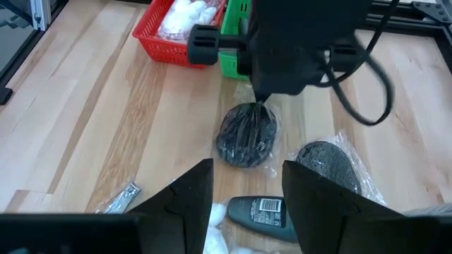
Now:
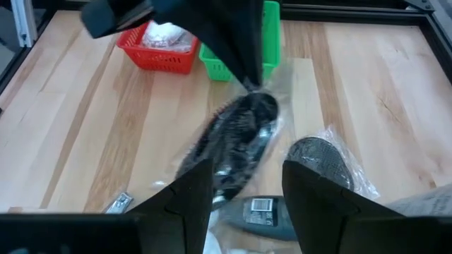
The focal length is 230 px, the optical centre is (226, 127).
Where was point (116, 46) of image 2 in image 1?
[130, 36]
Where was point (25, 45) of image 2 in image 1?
[38, 28]
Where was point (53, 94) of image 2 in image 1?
[64, 79]
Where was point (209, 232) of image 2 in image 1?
[213, 230]
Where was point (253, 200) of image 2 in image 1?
[262, 199]
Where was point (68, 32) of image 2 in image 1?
[83, 16]
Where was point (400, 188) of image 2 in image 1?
[407, 198]
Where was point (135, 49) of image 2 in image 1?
[149, 40]
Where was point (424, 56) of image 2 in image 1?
[437, 68]
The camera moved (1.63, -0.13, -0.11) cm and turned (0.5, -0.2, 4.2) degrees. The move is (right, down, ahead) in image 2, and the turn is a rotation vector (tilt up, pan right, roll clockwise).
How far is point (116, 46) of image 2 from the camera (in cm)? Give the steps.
Match in image 1: (130, 36)
Lens distortion: small
Corrected for the turn = (130, 36) rotated by (-0.5, 0.2, -4.2) degrees = (125, 46)
Parallax in x = 125 - 116 = 9 px, too small to triangulate
Depth by eye ~ 40.7 cm
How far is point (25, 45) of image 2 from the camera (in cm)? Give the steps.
Match in image 1: (38, 28)
Lens distortion: small
Corrected for the turn = (38, 28) rotated by (-0.5, 0.2, -4.2) degrees = (33, 45)
Parallax in x = 33 - 25 = 8 px, too small to triangulate
Depth by eye ~ 40.2 cm
